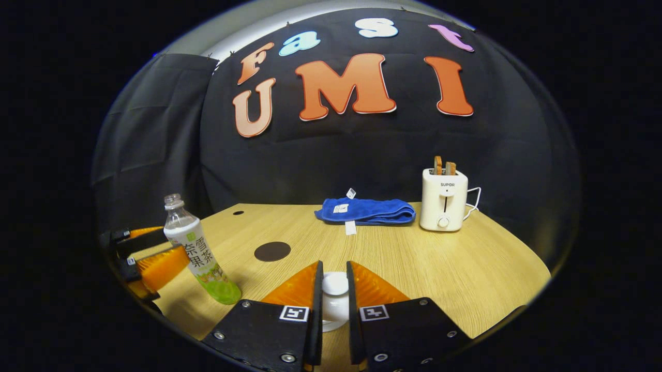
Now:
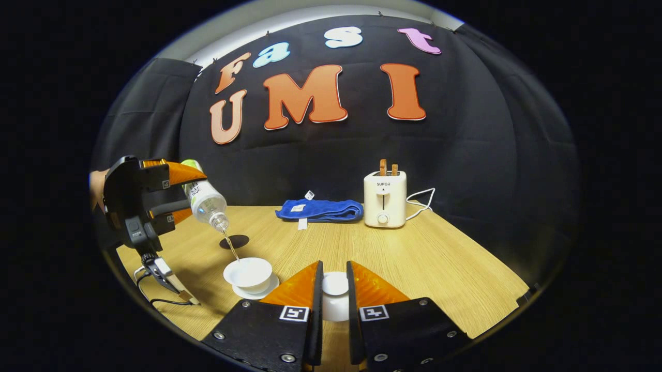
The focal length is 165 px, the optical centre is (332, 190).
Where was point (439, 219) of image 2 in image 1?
[490, 221]
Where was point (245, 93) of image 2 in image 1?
[274, 81]
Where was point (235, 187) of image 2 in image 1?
[265, 184]
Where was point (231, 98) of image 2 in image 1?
[258, 88]
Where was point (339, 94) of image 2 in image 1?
[385, 84]
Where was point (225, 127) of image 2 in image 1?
[252, 118]
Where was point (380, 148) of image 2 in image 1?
[429, 143]
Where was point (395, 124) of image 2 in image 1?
[445, 119]
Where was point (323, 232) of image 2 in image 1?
[378, 237]
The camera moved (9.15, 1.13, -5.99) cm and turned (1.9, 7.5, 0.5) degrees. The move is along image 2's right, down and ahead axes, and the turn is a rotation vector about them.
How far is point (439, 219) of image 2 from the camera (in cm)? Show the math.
Match in image 1: (490, 221)
Lens distortion: too large to triangulate
Estimated depth ~ 42.3 cm
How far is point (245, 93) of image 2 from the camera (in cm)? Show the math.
Match in image 1: (274, 81)
Lens distortion: too large to triangulate
Estimated depth ~ 60.5 cm
